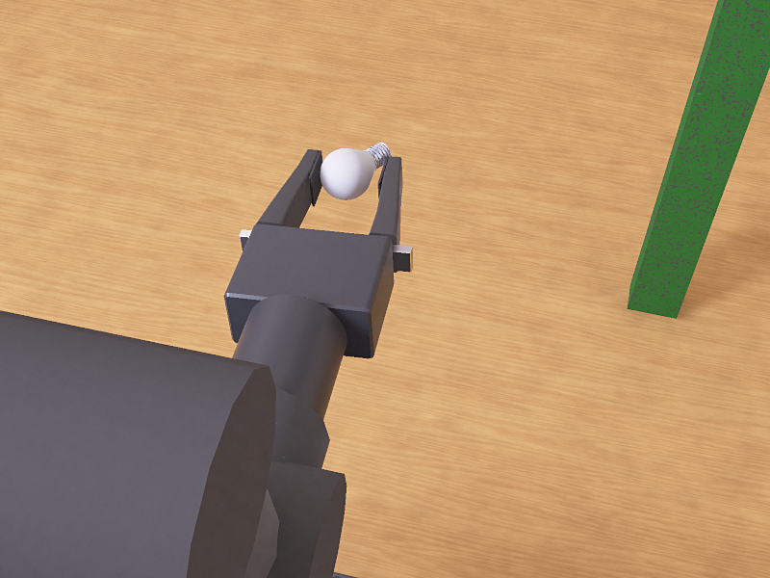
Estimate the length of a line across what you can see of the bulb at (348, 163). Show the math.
Actual span ≈ 2.8 cm
Edge pixels: (333, 152), (371, 179)
Span in the image = √((371 − 333)² + (179 − 152)²) = 47 px
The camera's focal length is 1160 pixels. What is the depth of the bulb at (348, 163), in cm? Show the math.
Distance from the camera = focal length × actual span ÷ span in the image = 1160 × 2.8 ÷ 47 = 69.1 cm
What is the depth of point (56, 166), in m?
1.969
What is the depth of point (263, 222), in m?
0.658
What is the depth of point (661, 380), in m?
1.727
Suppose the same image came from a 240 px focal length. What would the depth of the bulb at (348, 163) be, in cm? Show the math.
Distance from the camera = focal length × actual span ÷ span in the image = 240 × 2.8 ÷ 47 = 14.3 cm
